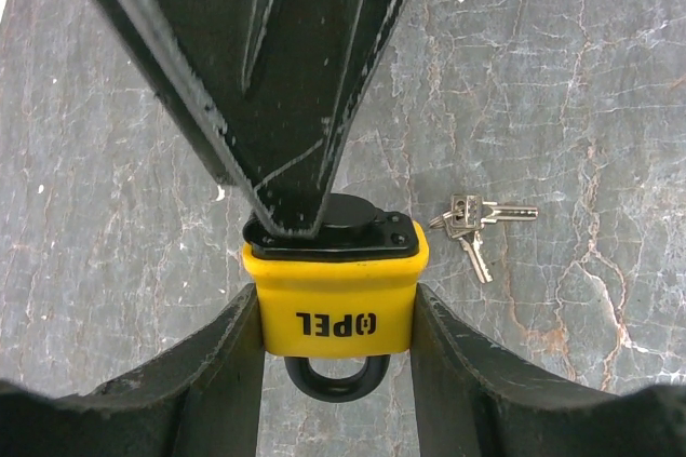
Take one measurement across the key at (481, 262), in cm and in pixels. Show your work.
Actual size ≈ 2.6 cm
Endpoints: (467, 233), (491, 281)
Size in pixels = √((491 − 467)² + (281 − 233)²) = 54 px
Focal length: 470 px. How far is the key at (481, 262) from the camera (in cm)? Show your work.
Depth = focal length × actual size / size in pixels = 470 × 2.6 / 54 = 22.6 cm
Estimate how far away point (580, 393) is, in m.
0.068
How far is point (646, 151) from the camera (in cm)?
20.3
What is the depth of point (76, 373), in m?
0.349
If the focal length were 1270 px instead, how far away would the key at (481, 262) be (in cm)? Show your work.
Depth = focal length × actual size / size in pixels = 1270 × 2.6 / 54 = 61.1 cm
